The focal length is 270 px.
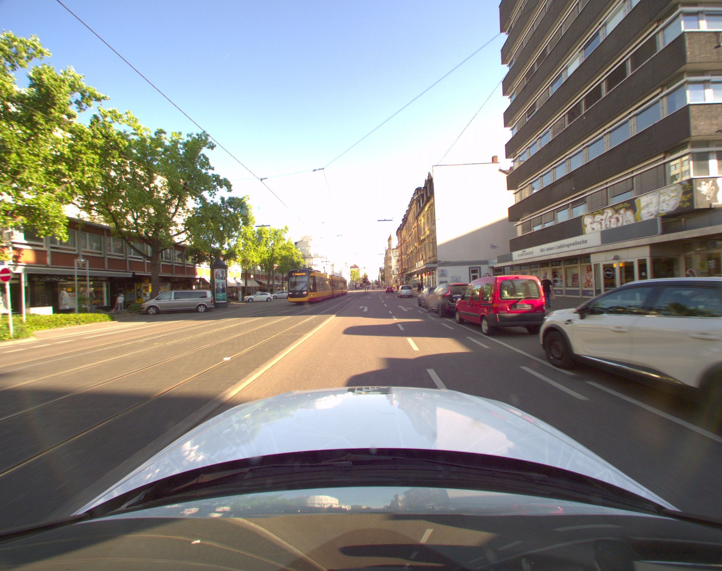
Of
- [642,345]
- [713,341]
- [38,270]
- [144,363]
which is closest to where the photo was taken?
[713,341]

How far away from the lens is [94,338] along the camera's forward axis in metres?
13.1

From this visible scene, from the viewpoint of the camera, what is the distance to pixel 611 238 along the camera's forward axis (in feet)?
46.4

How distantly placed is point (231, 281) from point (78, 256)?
26199mm

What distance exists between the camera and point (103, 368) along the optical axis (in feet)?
20.7

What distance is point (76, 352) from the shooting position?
933cm

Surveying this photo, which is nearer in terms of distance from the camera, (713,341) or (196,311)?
(713,341)

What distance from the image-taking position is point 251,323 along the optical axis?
13.9 m

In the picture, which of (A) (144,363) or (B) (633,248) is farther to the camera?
(B) (633,248)

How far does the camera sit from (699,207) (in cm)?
1102

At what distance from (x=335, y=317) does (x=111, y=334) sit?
1140 cm

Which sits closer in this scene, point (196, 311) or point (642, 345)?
point (642, 345)

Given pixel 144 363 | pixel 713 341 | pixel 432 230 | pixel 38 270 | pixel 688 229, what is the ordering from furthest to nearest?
pixel 432 230, pixel 38 270, pixel 688 229, pixel 144 363, pixel 713 341

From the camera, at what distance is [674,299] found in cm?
351

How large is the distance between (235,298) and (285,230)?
58.8 ft

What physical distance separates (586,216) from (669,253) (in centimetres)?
513

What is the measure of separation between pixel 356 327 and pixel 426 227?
30.2 meters

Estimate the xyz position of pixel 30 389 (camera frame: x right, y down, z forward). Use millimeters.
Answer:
(-6382, 1972, 5136)

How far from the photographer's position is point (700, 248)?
1195 cm

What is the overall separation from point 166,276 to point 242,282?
19755mm

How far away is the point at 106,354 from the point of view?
25.8 ft

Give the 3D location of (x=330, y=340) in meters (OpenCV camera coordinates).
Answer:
(-1.10, 1.75, 8.41)

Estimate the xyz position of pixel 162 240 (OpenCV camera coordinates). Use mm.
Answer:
(-17062, -3611, 22688)
